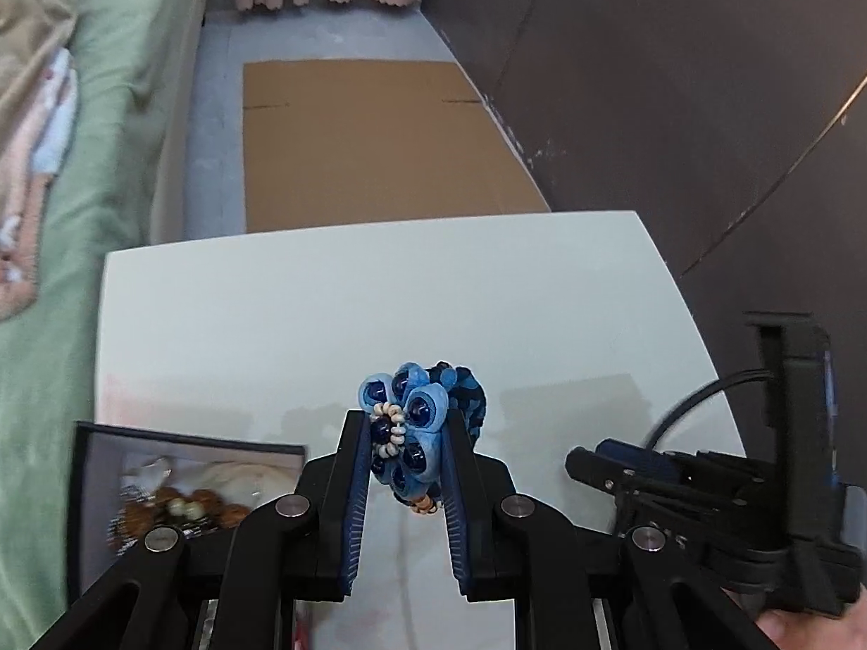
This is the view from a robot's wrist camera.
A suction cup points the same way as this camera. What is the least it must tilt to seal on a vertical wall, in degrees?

60

